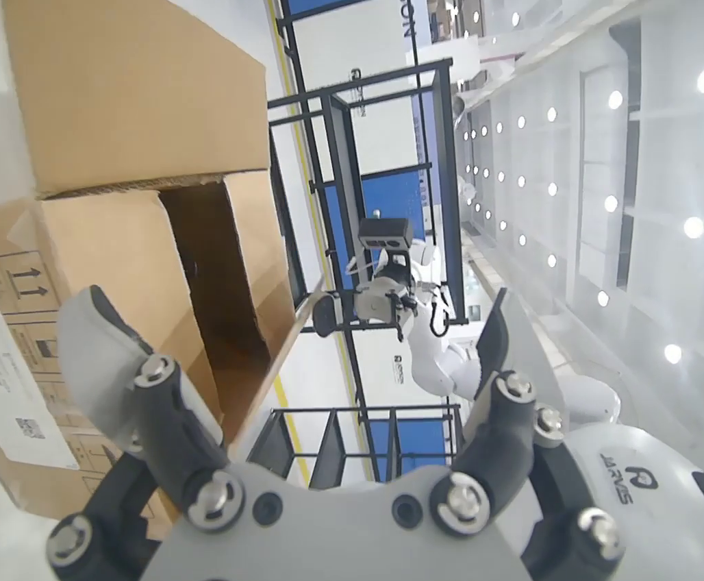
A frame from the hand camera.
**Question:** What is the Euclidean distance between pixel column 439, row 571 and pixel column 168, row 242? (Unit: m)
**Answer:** 0.23 meters.

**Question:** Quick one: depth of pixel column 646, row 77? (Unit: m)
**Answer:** 3.71 meters.

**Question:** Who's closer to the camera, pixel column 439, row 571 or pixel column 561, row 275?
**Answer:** Pixel column 439, row 571.

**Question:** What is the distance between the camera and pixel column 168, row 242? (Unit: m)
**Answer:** 0.22 meters.

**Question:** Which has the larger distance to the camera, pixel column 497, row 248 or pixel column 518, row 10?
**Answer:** Pixel column 497, row 248.

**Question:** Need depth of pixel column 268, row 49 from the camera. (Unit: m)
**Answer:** 2.41 meters.

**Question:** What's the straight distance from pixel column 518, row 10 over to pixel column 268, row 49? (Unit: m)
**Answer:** 4.85 meters.

